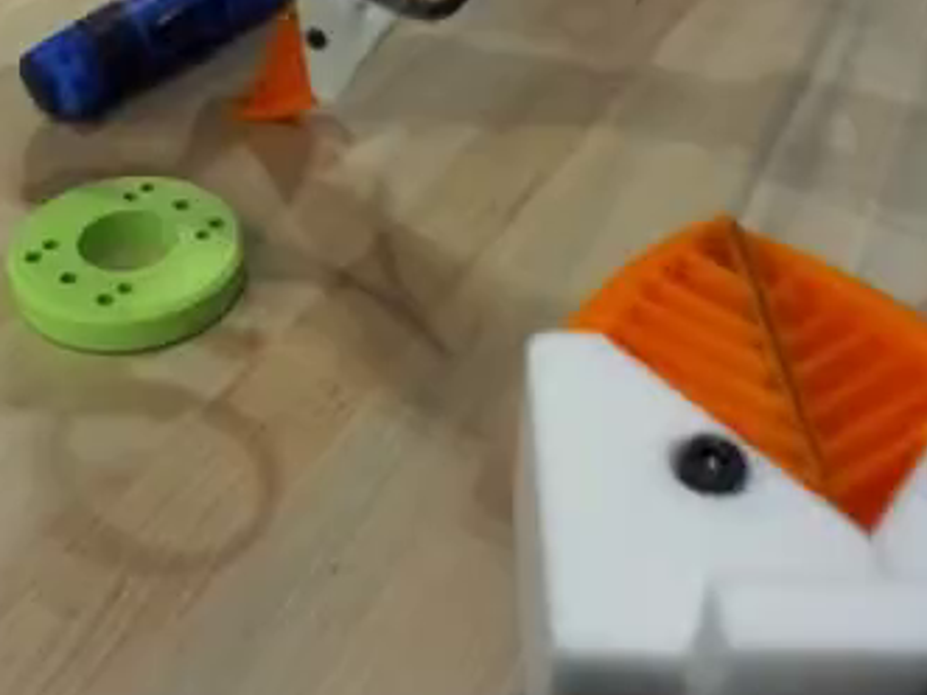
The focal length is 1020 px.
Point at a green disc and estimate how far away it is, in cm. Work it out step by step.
Pixel: (127, 276)
Opposite edges: (11, 283), (238, 246)
Apparent span = √((238 − 11)² + (283 − 246)²) = 230 px
True span ≈ 8.3 cm
Depth = focal length × true span ÷ apparent span = 1020 × 8.3 ÷ 230 = 36.8 cm
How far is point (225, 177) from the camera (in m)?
0.474
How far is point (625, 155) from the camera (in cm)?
52.2
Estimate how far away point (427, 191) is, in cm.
47.9
